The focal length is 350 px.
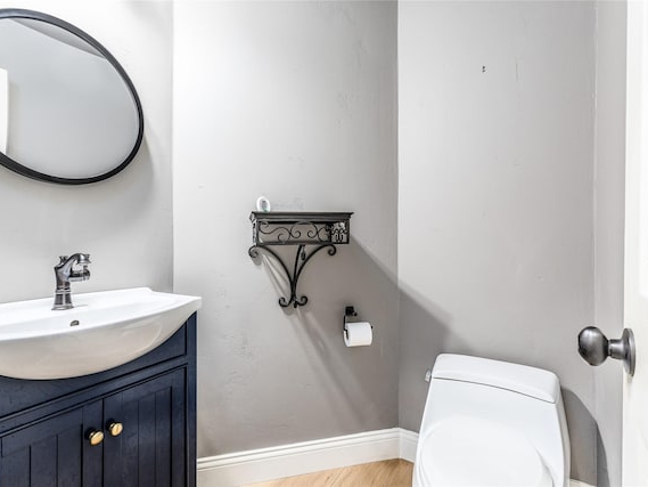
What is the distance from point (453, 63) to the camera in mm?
1561

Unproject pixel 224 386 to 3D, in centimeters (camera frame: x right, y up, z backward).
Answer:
(-41, -60, -148)

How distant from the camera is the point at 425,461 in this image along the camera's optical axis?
1.07 metres

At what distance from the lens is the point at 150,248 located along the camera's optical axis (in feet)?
4.48

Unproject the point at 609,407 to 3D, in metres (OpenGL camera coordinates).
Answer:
(0.94, -0.54, -1.16)

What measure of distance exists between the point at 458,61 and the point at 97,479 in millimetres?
1947

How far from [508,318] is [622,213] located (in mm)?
594

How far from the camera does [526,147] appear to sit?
1429 millimetres

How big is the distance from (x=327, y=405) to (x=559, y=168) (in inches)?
54.5

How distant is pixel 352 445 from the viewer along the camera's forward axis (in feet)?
5.35

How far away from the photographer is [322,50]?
1596 mm

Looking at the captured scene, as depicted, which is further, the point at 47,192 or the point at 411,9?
the point at 411,9

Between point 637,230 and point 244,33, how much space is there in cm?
154

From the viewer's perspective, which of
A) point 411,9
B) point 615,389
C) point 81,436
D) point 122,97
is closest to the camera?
point 81,436

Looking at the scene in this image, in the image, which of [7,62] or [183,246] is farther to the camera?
[183,246]

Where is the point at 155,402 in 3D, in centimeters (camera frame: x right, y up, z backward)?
(-51, -48, -108)

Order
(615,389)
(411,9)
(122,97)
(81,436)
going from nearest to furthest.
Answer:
(81,436)
(615,389)
(122,97)
(411,9)

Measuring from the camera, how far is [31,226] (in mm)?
1078

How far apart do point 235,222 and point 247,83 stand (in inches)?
23.3

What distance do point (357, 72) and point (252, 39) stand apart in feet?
1.58

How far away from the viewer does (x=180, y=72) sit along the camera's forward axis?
4.70 feet

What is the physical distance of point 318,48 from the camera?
159 centimetres

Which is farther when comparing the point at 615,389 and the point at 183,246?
the point at 183,246
